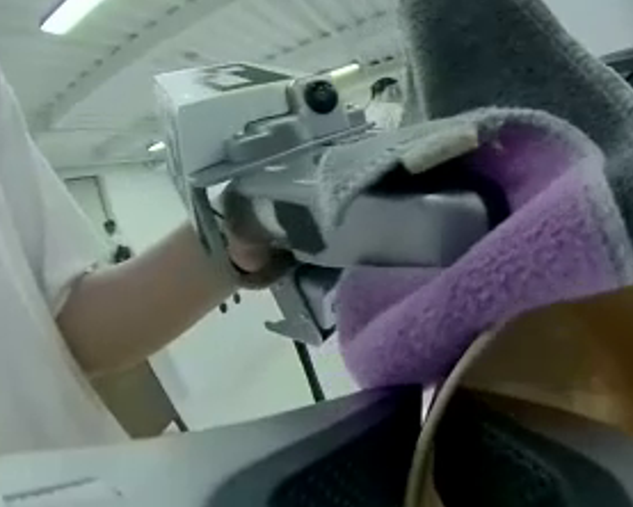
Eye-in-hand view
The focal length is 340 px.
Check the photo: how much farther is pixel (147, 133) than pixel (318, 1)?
Around 91.6 inches deeper.
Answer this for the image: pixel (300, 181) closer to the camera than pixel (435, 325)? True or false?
False
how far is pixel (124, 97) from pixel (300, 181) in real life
About 189.7 inches apart.
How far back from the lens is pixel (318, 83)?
The depth is 6.7 inches.
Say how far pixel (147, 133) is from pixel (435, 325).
Estimated: 240.2 inches.
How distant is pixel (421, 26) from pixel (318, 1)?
Straight line: 145.1 inches.
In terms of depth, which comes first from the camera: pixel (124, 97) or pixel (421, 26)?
Closer: pixel (421, 26)
